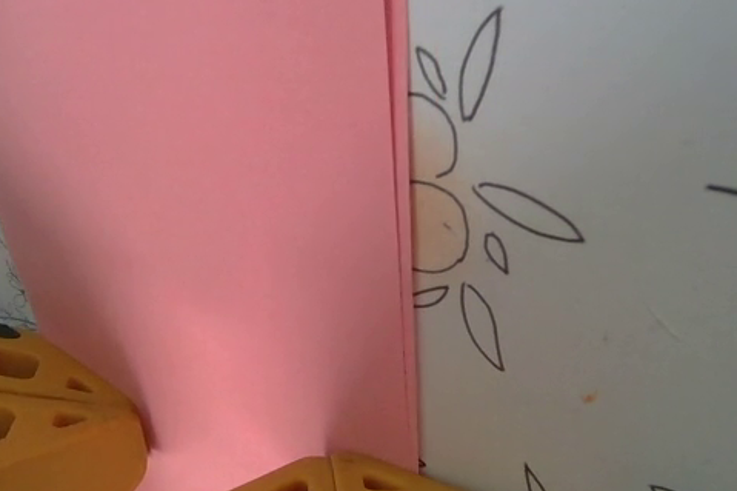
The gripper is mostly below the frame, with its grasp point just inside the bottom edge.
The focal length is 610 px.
Operator: Please give the horizontal and the vertical move that line up the jaws with the sheet seen at column 183, row 157. Give it in cm. Round it.
Robot: left: 2 / up: 5
Operator: Forward distance along the approach axis, fingertips to the sheet seen at column 183, row 157 in cm? Round it. Number only.
Robot: 1
